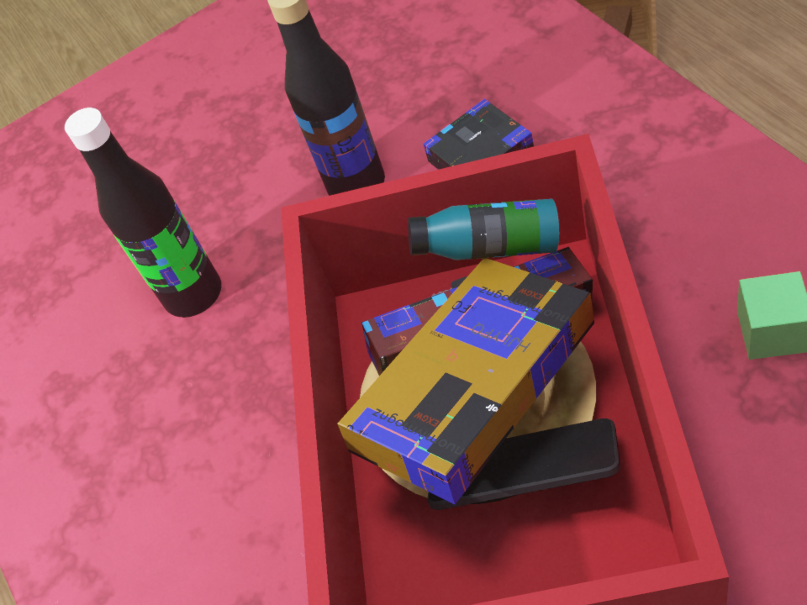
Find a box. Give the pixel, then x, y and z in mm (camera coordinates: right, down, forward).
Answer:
[467,377], at (46, 53, 764)

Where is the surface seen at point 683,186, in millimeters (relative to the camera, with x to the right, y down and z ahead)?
(253, -104, 972)

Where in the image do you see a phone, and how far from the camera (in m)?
[543,462], 0.794 m

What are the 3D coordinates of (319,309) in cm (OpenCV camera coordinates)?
(-7.0, 0.6, 88.6)

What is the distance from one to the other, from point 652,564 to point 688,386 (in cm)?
15.2

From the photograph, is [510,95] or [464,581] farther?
[510,95]

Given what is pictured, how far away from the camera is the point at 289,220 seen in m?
0.887

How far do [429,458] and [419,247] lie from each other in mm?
184

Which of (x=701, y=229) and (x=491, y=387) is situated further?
(x=701, y=229)

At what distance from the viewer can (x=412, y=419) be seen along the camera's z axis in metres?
0.747

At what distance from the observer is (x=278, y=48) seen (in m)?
1.205

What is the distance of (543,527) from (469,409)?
0.436 feet

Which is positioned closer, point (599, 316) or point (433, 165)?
point (599, 316)

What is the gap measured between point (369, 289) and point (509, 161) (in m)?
0.188

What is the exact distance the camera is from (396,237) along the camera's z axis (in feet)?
3.034

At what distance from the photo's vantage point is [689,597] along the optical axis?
664 millimetres

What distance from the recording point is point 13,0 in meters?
2.722

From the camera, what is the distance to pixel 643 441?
0.835m

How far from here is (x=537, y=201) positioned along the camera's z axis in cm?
84.0
